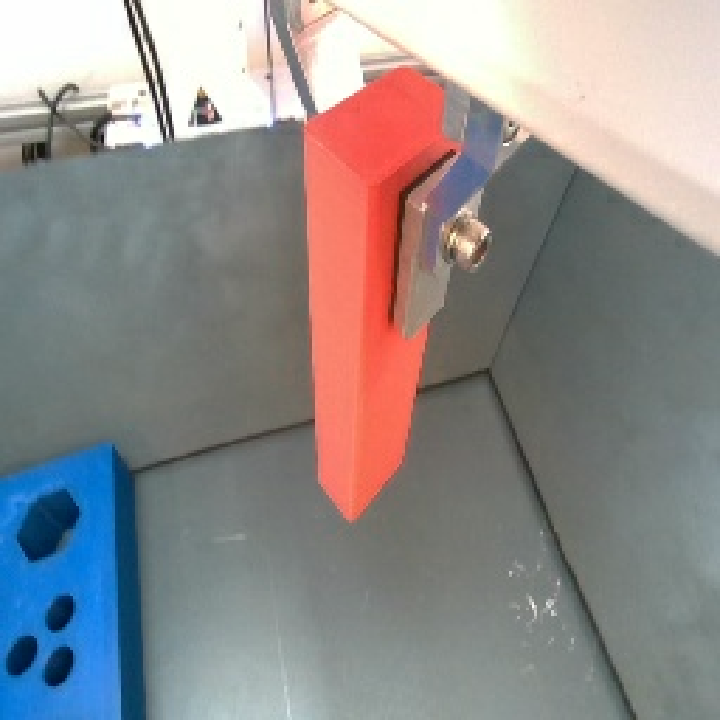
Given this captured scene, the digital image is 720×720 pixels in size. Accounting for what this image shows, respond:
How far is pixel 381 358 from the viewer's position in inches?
6.38

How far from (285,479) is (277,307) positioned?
0.390 ft

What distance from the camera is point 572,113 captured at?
0.071 meters

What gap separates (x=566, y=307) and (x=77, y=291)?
0.438 metres

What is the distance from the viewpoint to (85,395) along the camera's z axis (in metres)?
0.378

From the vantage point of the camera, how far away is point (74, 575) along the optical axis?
0.313 m

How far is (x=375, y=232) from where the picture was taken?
12.6 cm

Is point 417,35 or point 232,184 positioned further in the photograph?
point 232,184

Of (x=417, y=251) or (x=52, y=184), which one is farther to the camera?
(x=52, y=184)

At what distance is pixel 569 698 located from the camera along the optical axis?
1.098ft

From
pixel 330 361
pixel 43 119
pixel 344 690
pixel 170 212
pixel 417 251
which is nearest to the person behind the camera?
pixel 417 251

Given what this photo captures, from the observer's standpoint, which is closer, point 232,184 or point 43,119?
point 232,184

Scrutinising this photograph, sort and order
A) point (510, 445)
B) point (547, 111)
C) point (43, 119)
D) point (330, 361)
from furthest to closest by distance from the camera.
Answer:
point (43, 119), point (510, 445), point (330, 361), point (547, 111)

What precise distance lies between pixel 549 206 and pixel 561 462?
19.5 cm

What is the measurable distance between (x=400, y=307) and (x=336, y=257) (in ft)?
0.080

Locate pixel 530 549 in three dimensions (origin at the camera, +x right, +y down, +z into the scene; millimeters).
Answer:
(158, 124, 387)

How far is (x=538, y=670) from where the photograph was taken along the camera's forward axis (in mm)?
342

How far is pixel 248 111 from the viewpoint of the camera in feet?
1.636

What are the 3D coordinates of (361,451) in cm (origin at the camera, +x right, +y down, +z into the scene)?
(0.4, 2.8, 19.0)

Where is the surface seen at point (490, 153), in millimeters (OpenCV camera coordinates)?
(33, -38, 105)

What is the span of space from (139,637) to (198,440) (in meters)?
0.129

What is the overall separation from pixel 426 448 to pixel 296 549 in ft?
0.465

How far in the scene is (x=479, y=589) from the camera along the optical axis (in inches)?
14.55
